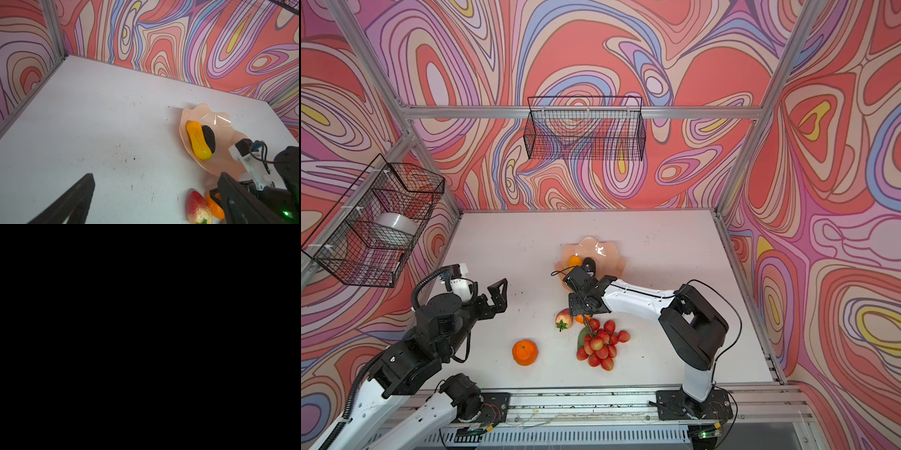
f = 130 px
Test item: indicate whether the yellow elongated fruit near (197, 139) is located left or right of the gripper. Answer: Right.
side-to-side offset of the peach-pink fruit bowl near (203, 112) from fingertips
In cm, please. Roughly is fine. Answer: 19 centimeters right.
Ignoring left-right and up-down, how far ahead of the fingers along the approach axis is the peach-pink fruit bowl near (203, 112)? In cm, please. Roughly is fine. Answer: 36 centimeters.
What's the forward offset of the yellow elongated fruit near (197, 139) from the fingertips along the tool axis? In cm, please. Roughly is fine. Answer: 24 centimeters.
